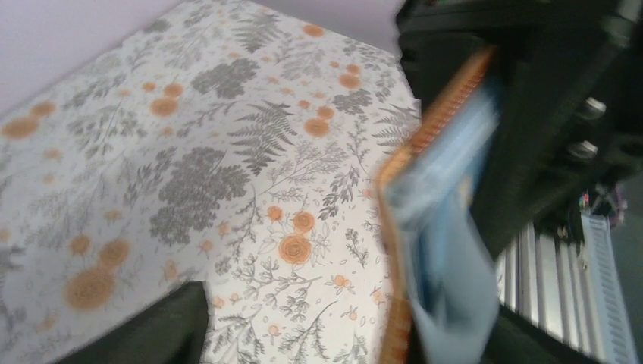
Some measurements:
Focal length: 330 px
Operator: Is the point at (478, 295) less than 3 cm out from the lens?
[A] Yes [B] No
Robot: B
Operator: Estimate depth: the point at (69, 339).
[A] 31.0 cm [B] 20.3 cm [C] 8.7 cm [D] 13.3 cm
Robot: A
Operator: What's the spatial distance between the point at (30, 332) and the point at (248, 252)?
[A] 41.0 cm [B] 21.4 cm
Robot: B
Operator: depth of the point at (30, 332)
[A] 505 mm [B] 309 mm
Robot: B
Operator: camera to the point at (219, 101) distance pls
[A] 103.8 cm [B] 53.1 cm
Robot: B
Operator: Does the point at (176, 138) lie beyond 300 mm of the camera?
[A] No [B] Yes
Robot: B
